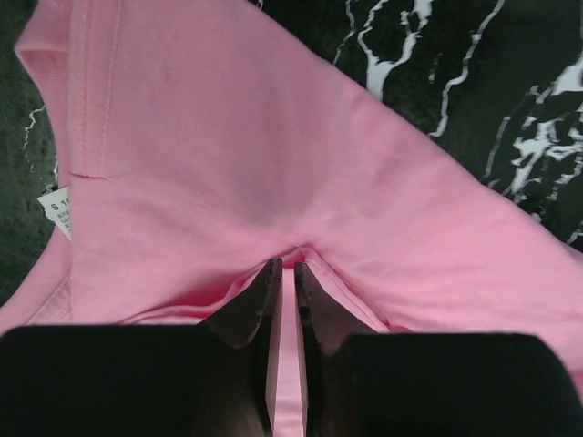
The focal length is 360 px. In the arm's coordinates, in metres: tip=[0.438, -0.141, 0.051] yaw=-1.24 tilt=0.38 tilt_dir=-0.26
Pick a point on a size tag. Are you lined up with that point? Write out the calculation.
Size tag: at (56, 208)
Where the gripper would land: (276, 231)
Gap right in the image ≈ -0.093 m
Gap up in the image ≈ 0.020 m
Image right, in the arm's axes = (cos(yaw), sin(yaw)) = (cos(-1.24), sin(-1.24)) = (0.325, -0.946)
Image up, in the arm's axes = (-sin(yaw), cos(yaw)) = (0.946, 0.325)
Move = gap right * image right + gap up * image up = -0.093 * (0.325, -0.946) + 0.020 * (0.946, 0.325) = (-0.011, 0.094) m
New position = tip + move = (0.438, -0.141) + (-0.011, 0.094) = (0.427, -0.047) m
Distance to move = sqrt((-0.011)^2 + 0.094^2) = 0.095 m
Lined up (within 0.02 m)? 0.095 >= 0.02, so no
